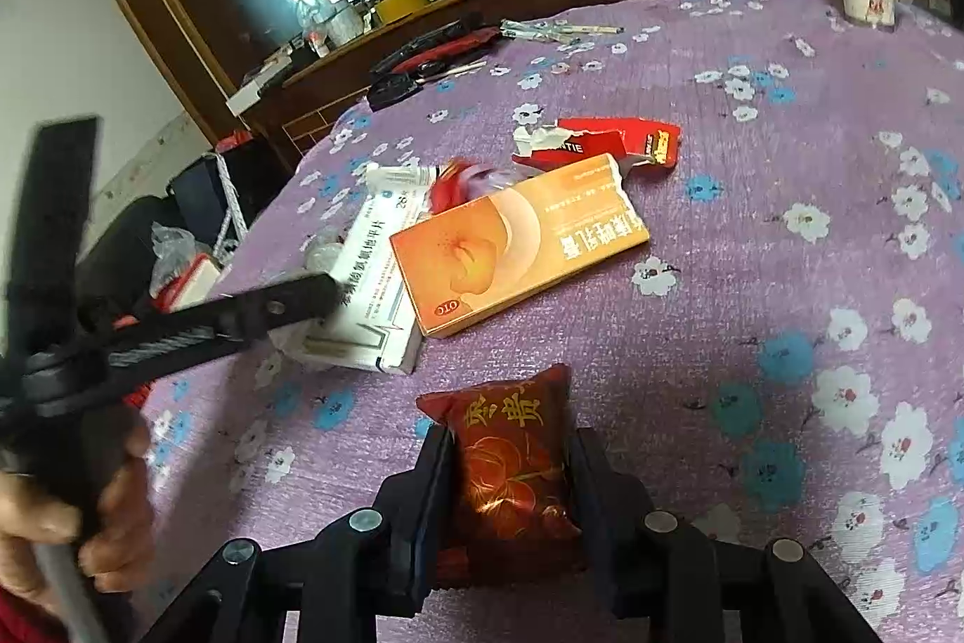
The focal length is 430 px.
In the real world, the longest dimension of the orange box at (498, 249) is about 10 cm.
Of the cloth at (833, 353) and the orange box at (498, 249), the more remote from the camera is the orange box.
